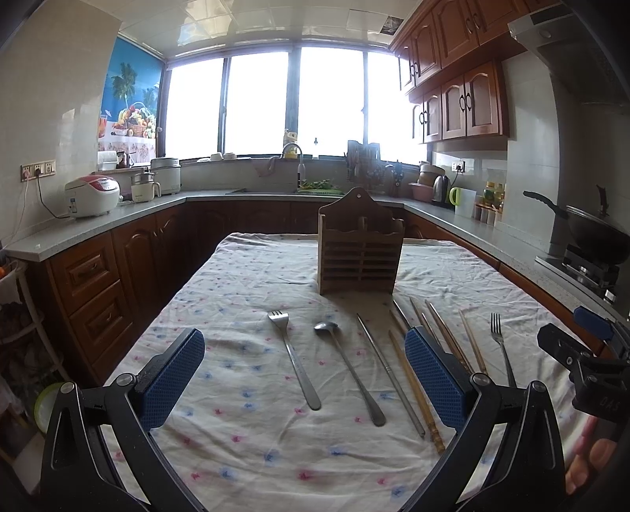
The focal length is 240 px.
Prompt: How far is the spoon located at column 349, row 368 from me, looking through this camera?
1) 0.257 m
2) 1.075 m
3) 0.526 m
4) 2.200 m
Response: 1

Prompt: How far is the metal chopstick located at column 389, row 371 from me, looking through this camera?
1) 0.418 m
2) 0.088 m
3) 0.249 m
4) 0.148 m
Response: 3

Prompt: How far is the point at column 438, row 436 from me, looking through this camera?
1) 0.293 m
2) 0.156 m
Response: 2

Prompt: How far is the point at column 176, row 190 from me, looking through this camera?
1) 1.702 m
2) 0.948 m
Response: 1

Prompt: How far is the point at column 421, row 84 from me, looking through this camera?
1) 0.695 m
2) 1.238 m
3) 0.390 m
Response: 2

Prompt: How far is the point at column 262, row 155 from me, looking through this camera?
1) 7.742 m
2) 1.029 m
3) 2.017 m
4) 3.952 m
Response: 3

